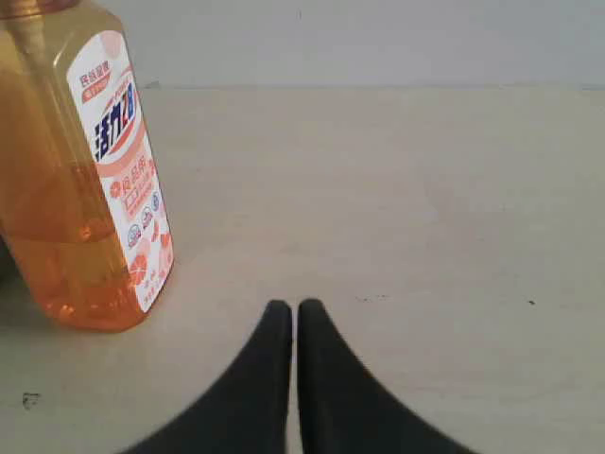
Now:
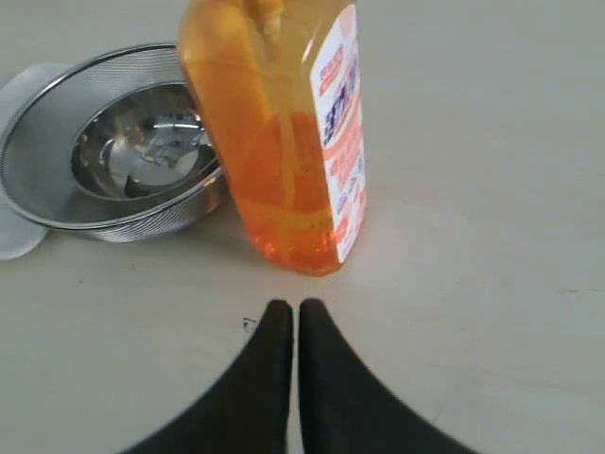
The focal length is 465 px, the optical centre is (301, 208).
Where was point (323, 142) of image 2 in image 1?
[95, 155]
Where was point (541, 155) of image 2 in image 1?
[331, 198]
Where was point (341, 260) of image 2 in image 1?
[145, 309]
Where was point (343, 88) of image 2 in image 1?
[116, 106]
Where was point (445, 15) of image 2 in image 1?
[245, 105]
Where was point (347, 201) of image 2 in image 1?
[142, 237]
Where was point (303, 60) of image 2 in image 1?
[55, 63]
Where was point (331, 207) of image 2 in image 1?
[118, 236]
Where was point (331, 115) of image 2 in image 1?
[102, 128]
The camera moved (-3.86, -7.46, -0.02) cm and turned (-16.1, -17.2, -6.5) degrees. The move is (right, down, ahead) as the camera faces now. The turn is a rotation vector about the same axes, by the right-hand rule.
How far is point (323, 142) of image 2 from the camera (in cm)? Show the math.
Same point in image 1: (95, 155)
Lens distortion: small
Corrected for the turn = (95, 155) rotated by (16.1, 17.2, 6.5) degrees = (252, 8)
Shift in y = 8 - 142 = -134 px
Pixels from centre = 8 - 208 = -200 px
Depth = (focal length × move down - pixels from centre × move ahead) / shift = (465 × (-7.46) - (-200) × (-0.02)) / (-134) = (-3468.9 - 4) / (-134) = -3472.9 / (-134) = 25.9 cm
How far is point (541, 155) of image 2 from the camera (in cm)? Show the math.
Same point in image 1: (331, 198)
Lens distortion: small
Corrected for the turn = (331, 198) rotated by (16.1, 17.2, 6.5) degrees = (494, 69)
Shift in y = 69 - 155 = -86 px
Pixels from centre = 69 - 208 = -139 px
Depth = (focal length × move down - pixels from centre × move ahead) / shift = (465 × (-7.46) - (-139) × (-0.02)) / (-86) = (-3468.9 - 2.78) / (-86) = -3471.68 / (-86) = 40.4 cm
